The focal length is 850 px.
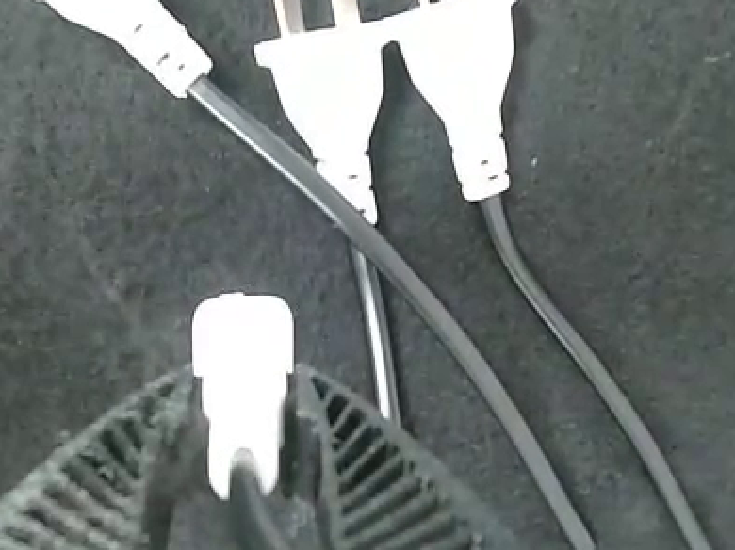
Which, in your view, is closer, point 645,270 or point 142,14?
point 142,14

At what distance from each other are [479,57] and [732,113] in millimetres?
51

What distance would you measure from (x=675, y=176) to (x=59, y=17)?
0.411 ft

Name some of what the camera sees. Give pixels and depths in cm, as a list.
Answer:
- plug [240, 349]: 12.4 cm

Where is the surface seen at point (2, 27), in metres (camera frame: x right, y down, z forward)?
(-0.072, -0.049, 0.166)

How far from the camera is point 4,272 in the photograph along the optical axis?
174 millimetres

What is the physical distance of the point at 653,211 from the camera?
0.176m

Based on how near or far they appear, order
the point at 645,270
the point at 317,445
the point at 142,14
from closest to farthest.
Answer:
the point at 317,445, the point at 142,14, the point at 645,270

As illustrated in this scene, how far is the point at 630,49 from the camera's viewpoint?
17.1 cm

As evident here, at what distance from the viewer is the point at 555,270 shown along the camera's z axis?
17.7 cm

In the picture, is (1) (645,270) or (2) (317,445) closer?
(2) (317,445)

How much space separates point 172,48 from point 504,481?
4.38 inches

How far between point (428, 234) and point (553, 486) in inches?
2.33

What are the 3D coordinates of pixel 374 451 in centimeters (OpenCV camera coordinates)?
(0.1, 2.3, 11.1)

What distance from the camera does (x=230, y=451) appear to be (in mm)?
123

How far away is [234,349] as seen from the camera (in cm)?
12.4

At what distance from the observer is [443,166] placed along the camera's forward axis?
17.3 cm

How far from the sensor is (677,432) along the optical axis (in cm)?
18.3
